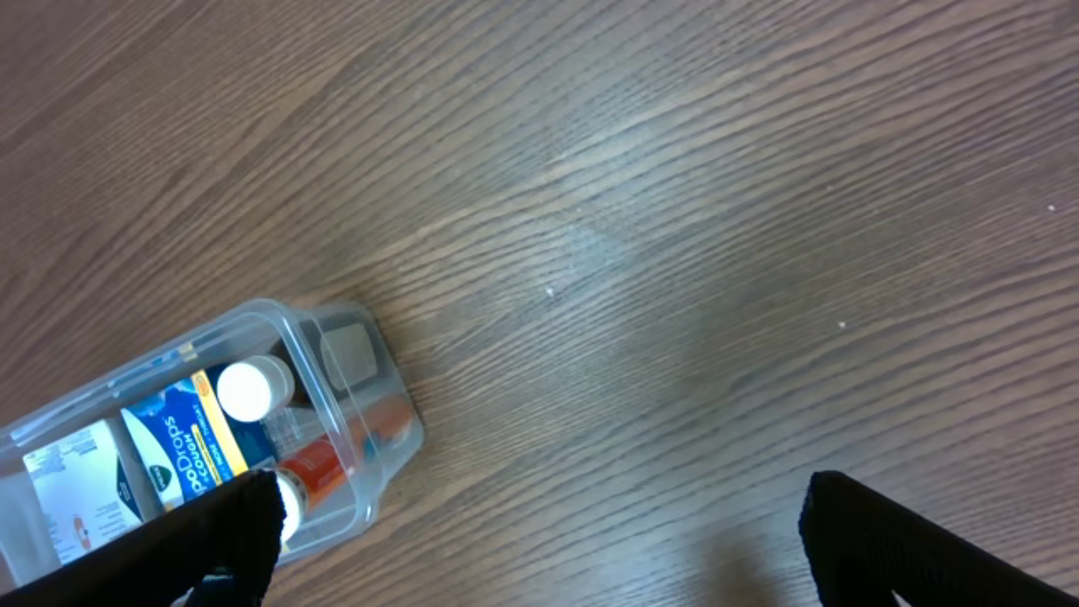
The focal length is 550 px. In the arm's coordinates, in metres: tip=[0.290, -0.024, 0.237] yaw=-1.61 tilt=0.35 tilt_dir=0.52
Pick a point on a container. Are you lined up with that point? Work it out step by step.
Container: at (324, 338)
Spot straight below the gripper: (614, 307)
Error right in the picture ≈ -0.156 m
Error up in the picture ≈ -0.013 m
Picture right, in the arm's axes = (cos(yaw), sin(yaw)) = (cos(-1.61), sin(-1.61)) = (-0.039, -0.999)
Picture up, in the arm's axes = (-sin(yaw), cos(yaw)) = (0.999, -0.039)
Move = error right · picture right + error up · picture up = -0.156 · (-0.039, -0.999) + (-0.013) · (0.999, -0.039) = (-0.007, 0.156) m
New position = tip + move = (0.290, -0.024) + (-0.007, 0.156) = (0.283, 0.132) m
Distance to move = √((-0.007)² + 0.156²) = 0.156 m
Lined up (within 0.02 m)? 0.156 ≥ 0.02, so no
